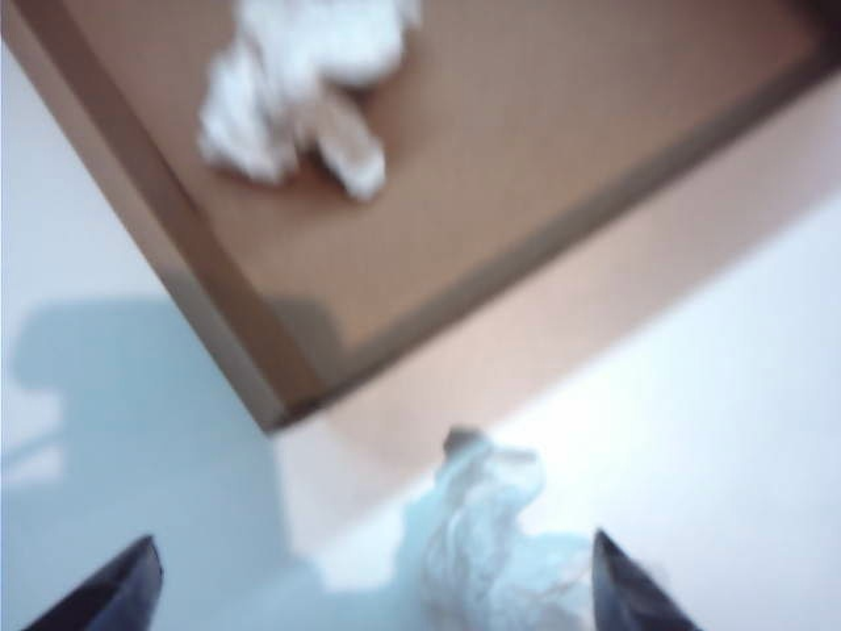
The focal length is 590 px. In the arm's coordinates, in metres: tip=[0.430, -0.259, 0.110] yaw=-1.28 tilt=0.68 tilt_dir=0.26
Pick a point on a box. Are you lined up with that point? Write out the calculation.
Box: pixel (532, 117)
Where the gripper would land if it went straight down: (388, 499)
Gap right in the image ≈ 0.039 m
Gap up in the image ≈ 0.110 m
Image right, in the arm's axes = (cos(yaw), sin(yaw)) = (cos(-1.28), sin(-1.28)) = (0.287, -0.958)
Image up, in the arm's axes = (-sin(yaw), cos(yaw)) = (0.958, 0.287)
Move = gap right * image right + gap up * image up = 0.039 * (0.287, -0.958) + 0.110 * (0.958, 0.287) = (0.117, -0.006) m
Target = tip + move = (0.430, -0.259) + (0.117, -0.006) = (0.547, -0.265) m
Length of the move = sqrt(0.117^2 + (-0.006)^2) = 0.117 m
Lined up (within 0.02 m)? 0.117 >= 0.02, so no
